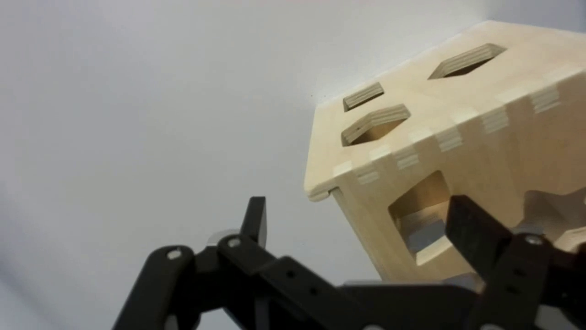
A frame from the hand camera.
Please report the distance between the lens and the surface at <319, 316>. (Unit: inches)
about 2.9 inches
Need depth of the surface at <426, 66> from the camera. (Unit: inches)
about 9.0 inches
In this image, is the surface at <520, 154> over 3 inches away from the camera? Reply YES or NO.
YES
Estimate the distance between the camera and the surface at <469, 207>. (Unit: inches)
about 5.6 inches
